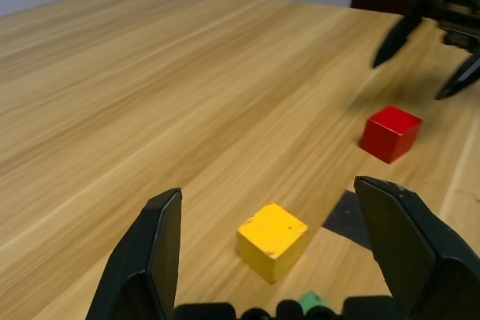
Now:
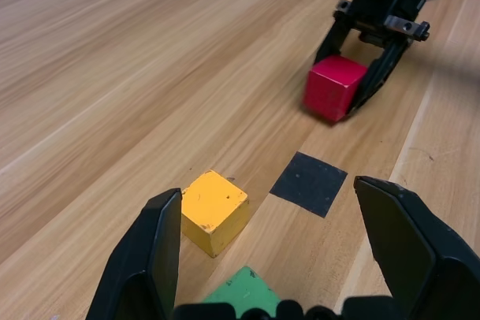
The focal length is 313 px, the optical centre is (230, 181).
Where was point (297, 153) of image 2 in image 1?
[346, 191]
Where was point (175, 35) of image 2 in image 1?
[227, 80]
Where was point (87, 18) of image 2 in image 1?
[148, 64]
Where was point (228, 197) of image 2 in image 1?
[289, 227]
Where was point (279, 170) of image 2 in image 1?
[329, 206]
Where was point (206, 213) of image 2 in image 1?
[270, 241]
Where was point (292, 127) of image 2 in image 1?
[340, 166]
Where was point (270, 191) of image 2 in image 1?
[322, 225]
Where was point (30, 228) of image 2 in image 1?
[103, 247]
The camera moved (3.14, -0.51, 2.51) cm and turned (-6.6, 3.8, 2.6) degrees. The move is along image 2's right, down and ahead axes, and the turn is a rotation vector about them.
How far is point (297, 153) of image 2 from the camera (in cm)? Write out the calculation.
Match in image 1: (346, 191)
Lens distortion: small
Without the rotation = (346, 191) rotated by (6.6, -3.8, -2.6) degrees = (323, 150)
Parallax in x = 323 − 297 = 26 px
Pixels from centre = 323 − 230 = 93 px
Depth = (focal length × move right − pixels from centre × move ahead) ÷ parallax = (313 × 3.14 − 93 × 2.51) ÷ 26 = (982.82 − 233.43) ÷ 26 = 749.39 ÷ 26 = 28.8 cm
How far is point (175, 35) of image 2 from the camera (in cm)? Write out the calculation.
Match in image 1: (227, 80)
Lens distortion: small
Without the rotation = (227, 80) rotated by (6.6, -3.8, -2.6) degrees = (200, 39)
Parallax in x = 200 − 175 = 25 px
Pixels from centre = 200 − 230 = -30 px
Depth = (focal length × move right − pixels from centre × move ahead) ÷ parallax = (313 × 3.14 − (-30) × 2.51) ÷ 25 = (982.82 − (-75.3)) ÷ 25 = 1058.12 ÷ 25 = 42.3 cm
